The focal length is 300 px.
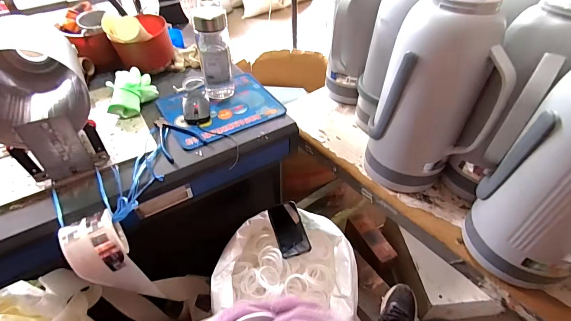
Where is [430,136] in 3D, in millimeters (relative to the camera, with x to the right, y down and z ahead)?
(266, -43, 550)

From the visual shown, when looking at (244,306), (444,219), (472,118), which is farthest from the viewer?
(444,219)

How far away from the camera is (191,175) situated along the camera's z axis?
0.612 meters

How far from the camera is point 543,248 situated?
0.422 metres

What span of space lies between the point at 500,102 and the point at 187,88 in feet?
2.208

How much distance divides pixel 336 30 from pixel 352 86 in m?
0.176

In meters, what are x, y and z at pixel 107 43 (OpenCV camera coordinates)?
(-0.475, -0.314, 0.803)

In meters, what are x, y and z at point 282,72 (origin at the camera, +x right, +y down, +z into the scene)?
(-0.014, -0.439, 1.491)

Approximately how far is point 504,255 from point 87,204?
0.695m

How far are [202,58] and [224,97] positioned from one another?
114 millimetres

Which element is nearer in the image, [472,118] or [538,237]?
[538,237]

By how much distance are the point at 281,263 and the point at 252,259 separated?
106 millimetres

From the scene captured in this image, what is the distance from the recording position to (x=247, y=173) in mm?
713

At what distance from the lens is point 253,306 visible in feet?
1.070

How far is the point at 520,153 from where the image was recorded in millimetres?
404

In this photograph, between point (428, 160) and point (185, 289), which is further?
point (185, 289)

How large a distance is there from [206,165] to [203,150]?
0.033 m

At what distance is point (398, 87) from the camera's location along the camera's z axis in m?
0.512

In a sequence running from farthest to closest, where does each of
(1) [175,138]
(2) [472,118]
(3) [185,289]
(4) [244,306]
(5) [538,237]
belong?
(3) [185,289]
(1) [175,138]
(2) [472,118]
(5) [538,237]
(4) [244,306]

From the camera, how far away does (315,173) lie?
1285 mm

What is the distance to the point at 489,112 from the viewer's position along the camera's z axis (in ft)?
1.540

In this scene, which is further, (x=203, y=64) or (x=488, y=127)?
(x=203, y=64)

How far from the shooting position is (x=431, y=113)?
1.697 ft
